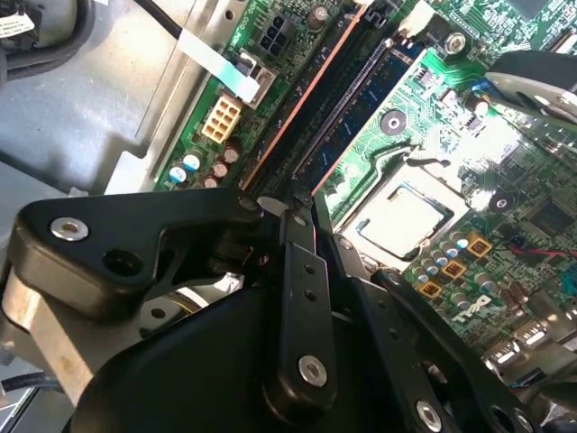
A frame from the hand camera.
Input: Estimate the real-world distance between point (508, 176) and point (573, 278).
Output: 3.3in
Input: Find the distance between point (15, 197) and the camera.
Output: 6.9in
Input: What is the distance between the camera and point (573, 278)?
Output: 8.1in
